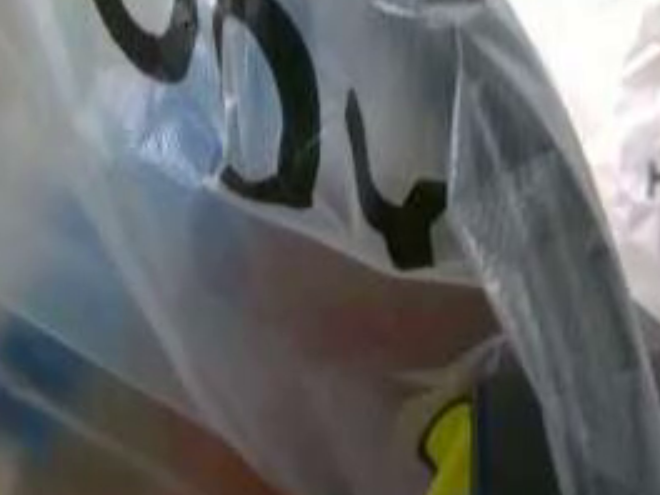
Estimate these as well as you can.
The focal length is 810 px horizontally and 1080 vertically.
distance from camera to the spot at pixel (633, 206):
0.41 m
the spot at pixel (318, 13) distance from lens:
0.11 m
the spot at pixel (6, 441) camera distance:
0.19 m
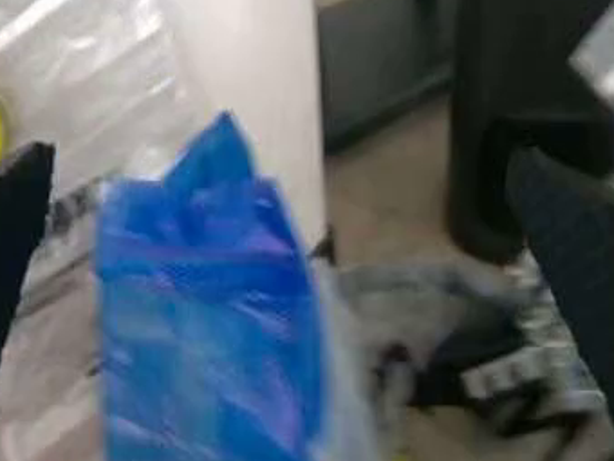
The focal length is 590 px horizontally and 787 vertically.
distance from camera to the spot at pixel (313, 210):
0.78 m
the spot at pixel (69, 181) distance from lens:
0.34 m
the spot at pixel (436, 250) camera distance:
0.88 m
